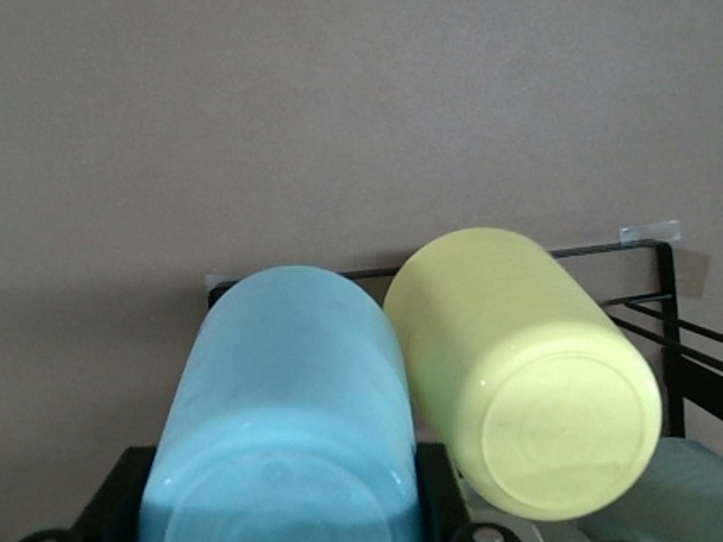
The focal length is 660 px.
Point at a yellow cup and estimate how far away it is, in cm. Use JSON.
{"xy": [527, 371], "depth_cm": 17.0}
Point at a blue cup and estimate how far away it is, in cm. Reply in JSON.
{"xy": [281, 463], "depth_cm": 12.2}
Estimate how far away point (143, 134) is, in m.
0.33
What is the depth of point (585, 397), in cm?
17.0
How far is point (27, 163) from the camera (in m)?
0.33
